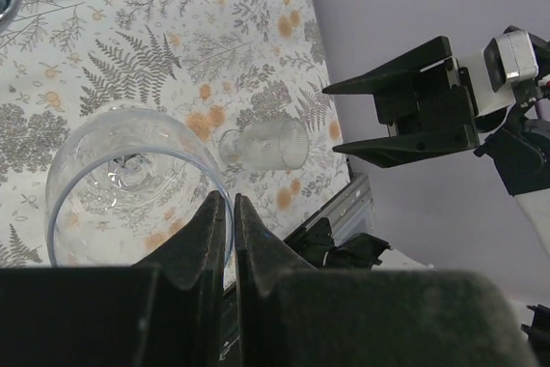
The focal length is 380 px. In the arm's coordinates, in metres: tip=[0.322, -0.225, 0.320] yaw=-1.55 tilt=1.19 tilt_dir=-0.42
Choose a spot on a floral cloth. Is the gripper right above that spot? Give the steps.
Floral cloth: at (199, 32)
Where the gripper would land: (2, 199)
Offset right in the image ~ 0.225 m
Offset up in the image ~ 0.233 m
Image right, in the arm's axes = (cos(yaw), sin(yaw)) = (cos(-1.55), sin(-1.55)) = (0.021, -1.000)
Image up, in the arm's axes = (-sin(yaw), cos(yaw)) = (1.000, 0.021)
Move = offset right * image right + offset up * image up = 0.225 * (0.021, -1.000) + 0.233 * (1.000, 0.021) = (0.238, -0.220) m
New position = tip + move = (0.322, -0.225) + (0.238, -0.220) = (0.560, -0.445) m
Length of the move = sqrt(0.238**2 + (-0.220)**2) = 0.324 m
Lined up (within 0.02 m)? 0.324 >= 0.02, so no
